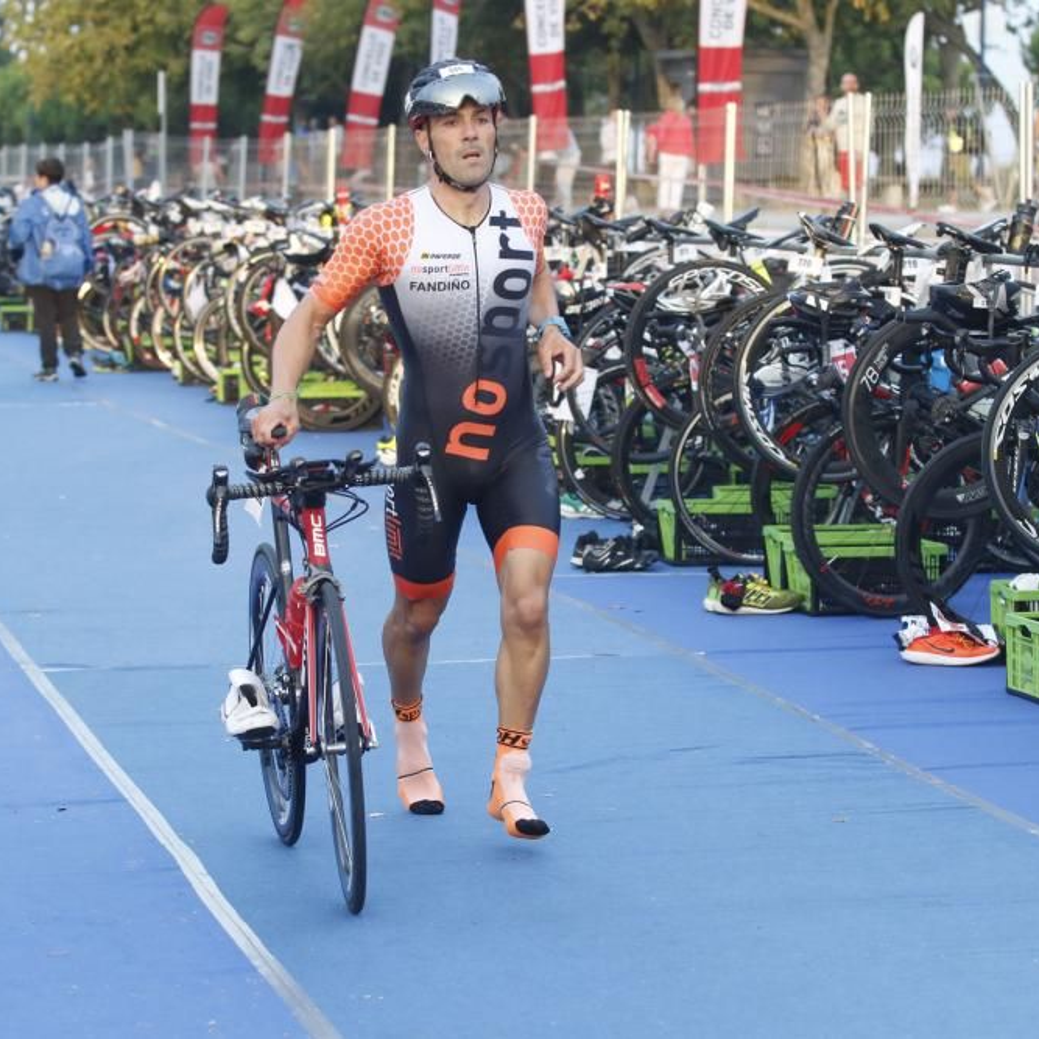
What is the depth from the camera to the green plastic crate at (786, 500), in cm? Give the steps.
Edge pixels: (770, 491), (836, 494)
Actual size across the view ≈ 26.3 cm
Apparent size = √((836 - 770)² + (494 - 491)²) = 66 px
Focal length ≈ 2670 px
Distance = focal length × actual size / apparent size = 2670 × 26.3 / 66 = 1064.0 cm
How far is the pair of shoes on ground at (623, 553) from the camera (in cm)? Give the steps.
Edge pixels: (579, 557), (658, 553)
Actual size across the view ≈ 32.6 cm
Apparent size = √((658 - 579)² + (557 - 553)²) = 79 px
Distance = focal length × actual size / apparent size = 2670 × 32.6 / 79 = 1101.8 cm
